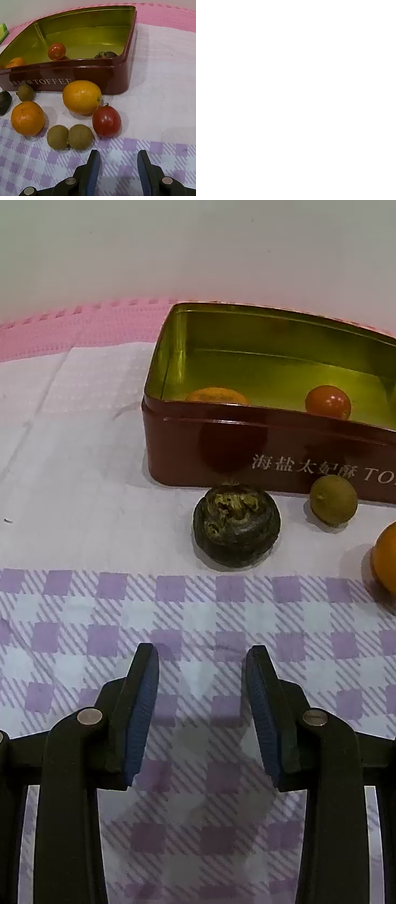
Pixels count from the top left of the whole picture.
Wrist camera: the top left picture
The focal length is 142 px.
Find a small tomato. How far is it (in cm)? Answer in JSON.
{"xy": [56, 51], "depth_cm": 18.6}
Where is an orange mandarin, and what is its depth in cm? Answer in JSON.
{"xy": [16, 62], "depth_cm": 17.8}
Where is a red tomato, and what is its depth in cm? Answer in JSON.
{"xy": [106, 121], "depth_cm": 12.3}
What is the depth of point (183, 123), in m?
0.138
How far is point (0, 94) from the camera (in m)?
0.156
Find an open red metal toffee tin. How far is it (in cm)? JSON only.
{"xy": [96, 75], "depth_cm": 13.6}
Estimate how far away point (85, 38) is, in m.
0.231
